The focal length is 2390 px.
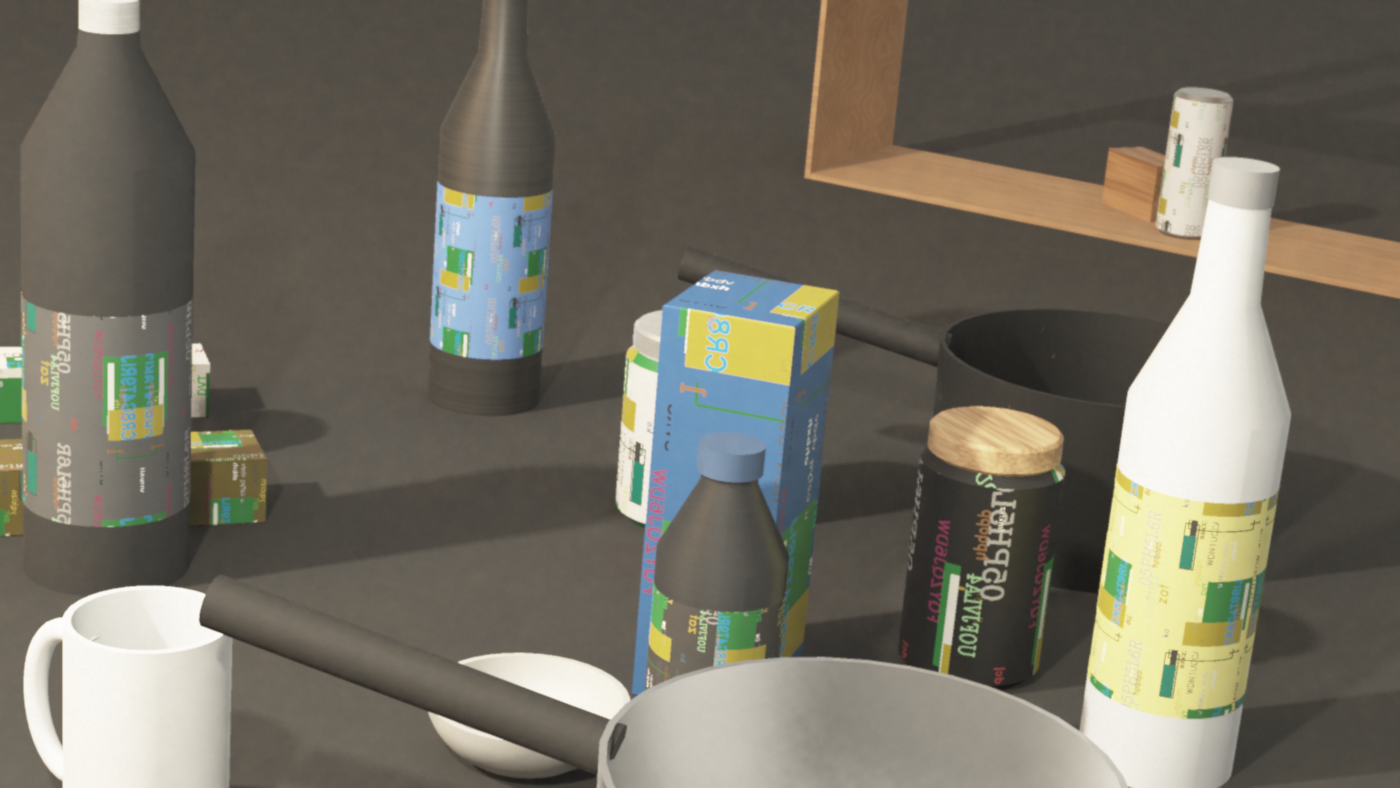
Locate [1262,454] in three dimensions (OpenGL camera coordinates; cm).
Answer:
(25.9, -2.8, -110.3)

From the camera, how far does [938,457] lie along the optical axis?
4.008 feet

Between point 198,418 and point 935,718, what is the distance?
711 millimetres

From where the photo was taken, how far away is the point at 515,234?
5.124ft

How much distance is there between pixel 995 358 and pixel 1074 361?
0.184 feet

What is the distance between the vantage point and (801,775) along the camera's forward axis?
100.0 centimetres

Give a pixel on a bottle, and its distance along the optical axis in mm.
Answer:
(106,319), 1221 mm

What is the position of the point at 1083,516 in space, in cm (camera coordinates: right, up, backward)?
(22.0, -7.0, -137.2)

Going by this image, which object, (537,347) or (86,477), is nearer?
(86,477)

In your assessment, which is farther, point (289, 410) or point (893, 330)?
point (289, 410)

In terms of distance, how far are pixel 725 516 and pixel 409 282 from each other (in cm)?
87.7

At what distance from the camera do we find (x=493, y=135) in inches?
60.61

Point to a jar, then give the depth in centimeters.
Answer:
(982,545), 121.3 centimeters

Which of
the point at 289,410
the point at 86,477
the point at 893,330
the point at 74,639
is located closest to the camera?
the point at 74,639

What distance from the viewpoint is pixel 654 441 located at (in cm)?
116.4

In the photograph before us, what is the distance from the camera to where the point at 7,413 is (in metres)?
1.506

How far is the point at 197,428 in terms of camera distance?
152.9 centimetres

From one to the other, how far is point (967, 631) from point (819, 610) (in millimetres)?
124

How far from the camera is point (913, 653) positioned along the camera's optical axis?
1251 millimetres
